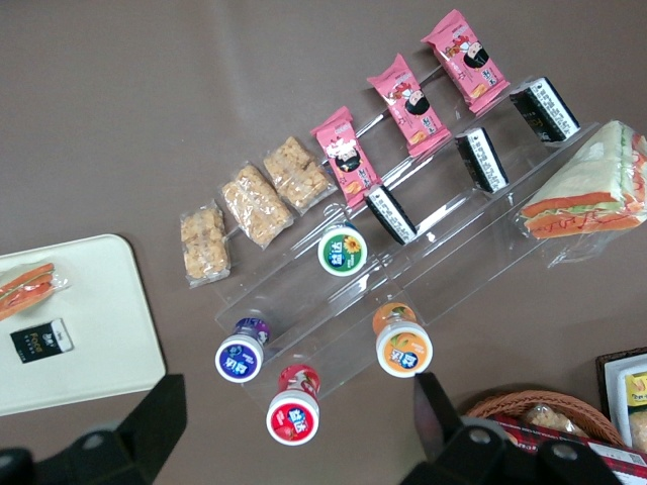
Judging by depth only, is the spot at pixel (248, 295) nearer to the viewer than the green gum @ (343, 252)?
No

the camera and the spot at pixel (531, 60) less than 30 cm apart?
No

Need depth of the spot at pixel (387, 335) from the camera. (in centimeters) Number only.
38.5

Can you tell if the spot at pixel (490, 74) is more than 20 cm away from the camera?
Yes

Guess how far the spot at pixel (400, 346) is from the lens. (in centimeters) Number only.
38.6

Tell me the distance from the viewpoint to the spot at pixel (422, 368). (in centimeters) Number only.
39.1

